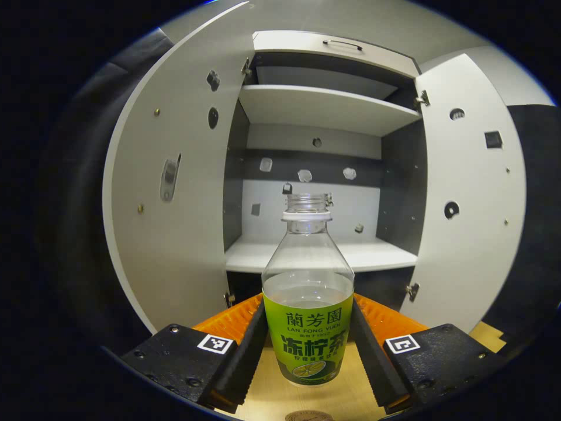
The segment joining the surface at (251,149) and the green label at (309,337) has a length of sixty-one centimetres.
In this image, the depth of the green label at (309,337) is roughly nine centimetres.
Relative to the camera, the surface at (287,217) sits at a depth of twelve centimetres.
